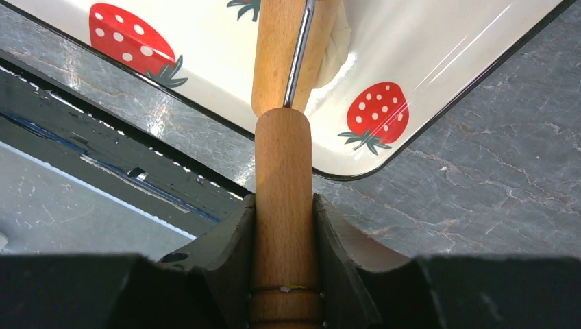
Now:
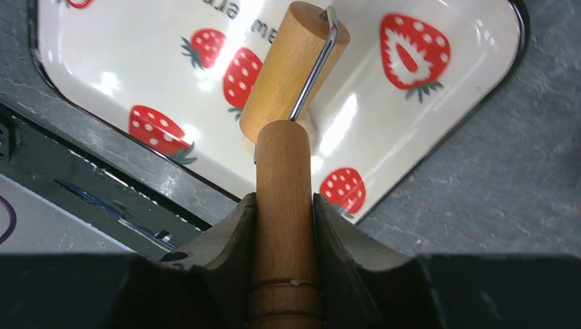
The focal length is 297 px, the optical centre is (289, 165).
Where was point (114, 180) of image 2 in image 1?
[65, 106]
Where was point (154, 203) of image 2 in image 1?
[120, 133]
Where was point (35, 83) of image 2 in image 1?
out of view
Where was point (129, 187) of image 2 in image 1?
[85, 114]
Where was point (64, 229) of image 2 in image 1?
[19, 171]
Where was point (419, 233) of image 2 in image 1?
[446, 158]
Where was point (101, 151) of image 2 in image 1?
[39, 66]
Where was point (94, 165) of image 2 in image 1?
[35, 86]
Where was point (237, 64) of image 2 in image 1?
out of view
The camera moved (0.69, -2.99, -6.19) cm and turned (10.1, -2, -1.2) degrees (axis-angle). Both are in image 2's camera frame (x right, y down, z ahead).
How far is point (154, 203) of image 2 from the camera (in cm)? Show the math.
Match in image 1: (120, 133)
Lens distortion: small
Without the rotation = (120, 133) rotated by (-10.1, 2, 1.2) degrees = (134, 182)
Shift in y = 182 − 203 = -21 px
Pixels from centre = 182 − 165 = 17 px
Depth = (focal length × move down − pixels from centre × move ahead) ÷ shift = (297 × (-2.99) − 17 × (-6.19)) ÷ (-21) = (-888.03 − (-105.23)) ÷ (-21) = -782.8 ÷ (-21) = 37.3 cm
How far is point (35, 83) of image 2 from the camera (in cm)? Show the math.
Match in image 1: out of view, so can't triangulate
Depth ≈ 31.7 cm
